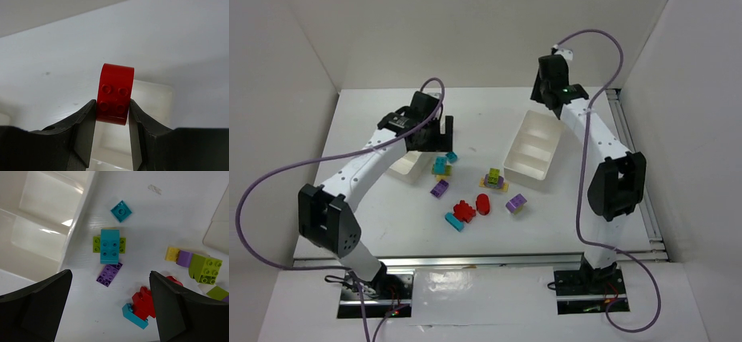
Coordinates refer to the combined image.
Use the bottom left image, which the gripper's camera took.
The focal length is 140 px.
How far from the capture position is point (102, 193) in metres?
0.284

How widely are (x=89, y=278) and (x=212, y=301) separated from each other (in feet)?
0.926

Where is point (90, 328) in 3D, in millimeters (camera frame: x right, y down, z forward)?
(-64, 184, 362)

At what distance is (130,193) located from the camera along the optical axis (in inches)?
11.32

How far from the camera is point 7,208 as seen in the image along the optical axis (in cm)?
25.1

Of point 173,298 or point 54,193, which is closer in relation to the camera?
point 173,298

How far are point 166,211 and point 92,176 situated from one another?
17.8 centimetres

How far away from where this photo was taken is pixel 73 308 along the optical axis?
34.5cm

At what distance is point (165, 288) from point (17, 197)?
12.34 inches

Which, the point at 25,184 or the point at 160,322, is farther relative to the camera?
the point at 25,184

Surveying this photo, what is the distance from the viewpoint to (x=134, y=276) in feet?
1.091

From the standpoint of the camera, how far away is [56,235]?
0.975 ft

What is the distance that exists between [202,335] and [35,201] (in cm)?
32.8

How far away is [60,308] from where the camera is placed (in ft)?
0.400

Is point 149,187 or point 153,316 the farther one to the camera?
point 153,316

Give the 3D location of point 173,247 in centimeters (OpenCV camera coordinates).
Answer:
(13.5, -2.4, 32.0)

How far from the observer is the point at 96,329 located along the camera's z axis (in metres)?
0.363

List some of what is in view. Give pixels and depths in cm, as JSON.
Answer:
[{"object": "small cyan brick", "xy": [121, 211], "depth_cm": 28.0}, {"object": "purple plate", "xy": [109, 274], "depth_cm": 30.8}]
